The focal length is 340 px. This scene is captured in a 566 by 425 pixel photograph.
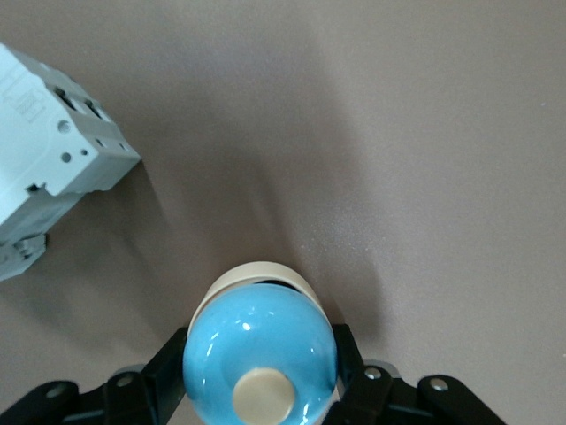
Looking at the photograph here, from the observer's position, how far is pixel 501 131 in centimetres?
14.3

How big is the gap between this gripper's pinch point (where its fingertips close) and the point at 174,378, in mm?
46

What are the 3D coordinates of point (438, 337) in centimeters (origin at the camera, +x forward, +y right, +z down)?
(15.2, 6.9, 5.5)

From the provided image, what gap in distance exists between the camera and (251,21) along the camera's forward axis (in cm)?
13.5

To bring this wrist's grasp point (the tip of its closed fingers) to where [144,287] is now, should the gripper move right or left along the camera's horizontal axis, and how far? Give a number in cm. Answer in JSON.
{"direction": "left", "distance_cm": 4.9}

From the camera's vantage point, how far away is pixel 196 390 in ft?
0.390

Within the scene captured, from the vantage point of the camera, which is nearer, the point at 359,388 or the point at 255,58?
the point at 359,388

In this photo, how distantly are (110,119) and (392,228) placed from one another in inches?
4.87

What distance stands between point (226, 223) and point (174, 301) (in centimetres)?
4.1

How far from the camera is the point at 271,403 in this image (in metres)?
0.109

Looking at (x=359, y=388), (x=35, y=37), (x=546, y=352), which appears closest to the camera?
(x=359, y=388)

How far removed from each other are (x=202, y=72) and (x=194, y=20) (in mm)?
20

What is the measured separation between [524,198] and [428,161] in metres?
0.046

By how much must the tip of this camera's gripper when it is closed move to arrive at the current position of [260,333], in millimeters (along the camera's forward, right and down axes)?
(-47, 2, -19)

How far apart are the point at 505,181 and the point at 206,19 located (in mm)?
141

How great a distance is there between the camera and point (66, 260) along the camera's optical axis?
14.4 centimetres

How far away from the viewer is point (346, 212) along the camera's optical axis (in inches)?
5.70

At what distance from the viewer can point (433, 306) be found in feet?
0.494

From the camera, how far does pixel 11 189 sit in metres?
0.106

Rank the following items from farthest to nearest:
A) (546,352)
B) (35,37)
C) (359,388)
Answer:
1. (546,352)
2. (35,37)
3. (359,388)

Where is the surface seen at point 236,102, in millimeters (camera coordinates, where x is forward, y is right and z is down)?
(138, -20, -45)

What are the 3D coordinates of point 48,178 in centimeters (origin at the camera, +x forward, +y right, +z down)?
(10.6, -7.4, -1.1)

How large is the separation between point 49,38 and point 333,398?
187 mm

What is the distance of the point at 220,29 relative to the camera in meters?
0.135

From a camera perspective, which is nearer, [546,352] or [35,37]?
[35,37]
